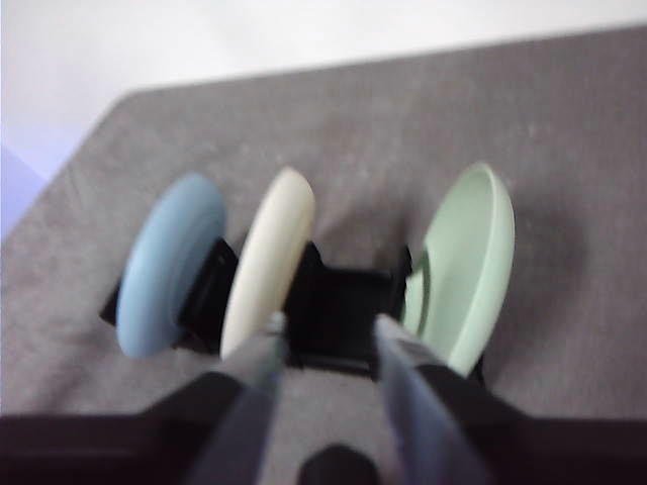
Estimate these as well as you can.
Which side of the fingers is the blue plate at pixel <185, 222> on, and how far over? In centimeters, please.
Left: 13.3cm.
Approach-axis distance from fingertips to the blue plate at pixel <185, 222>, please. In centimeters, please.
About 28.1cm.
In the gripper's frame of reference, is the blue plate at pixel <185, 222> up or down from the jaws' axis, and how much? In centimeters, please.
Down: 6.3cm.
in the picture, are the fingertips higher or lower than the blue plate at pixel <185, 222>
Lower.
